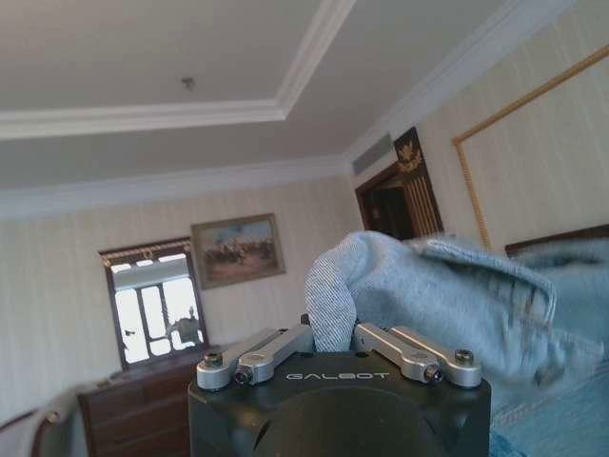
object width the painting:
0.82 m
